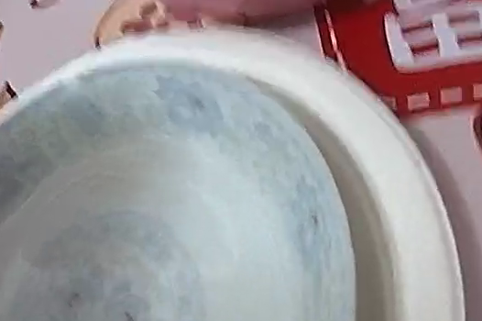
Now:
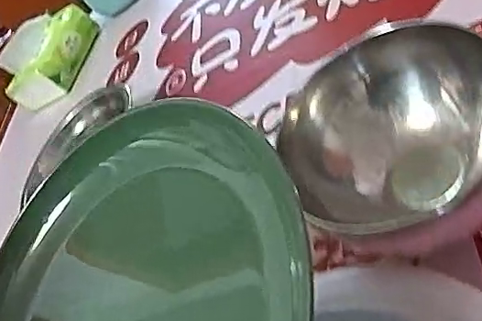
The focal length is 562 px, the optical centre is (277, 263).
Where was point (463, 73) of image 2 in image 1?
out of view
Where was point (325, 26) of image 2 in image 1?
out of view
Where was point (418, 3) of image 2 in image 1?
out of view
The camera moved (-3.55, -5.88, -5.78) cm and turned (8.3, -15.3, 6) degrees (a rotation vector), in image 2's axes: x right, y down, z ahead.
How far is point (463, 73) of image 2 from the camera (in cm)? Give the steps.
Same point in image 1: out of view, so can't triangulate
Depth by eye ≈ 24.2 cm
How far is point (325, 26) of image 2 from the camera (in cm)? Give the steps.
Same point in image 1: out of view, so can't triangulate
Depth by eye ≈ 41.7 cm
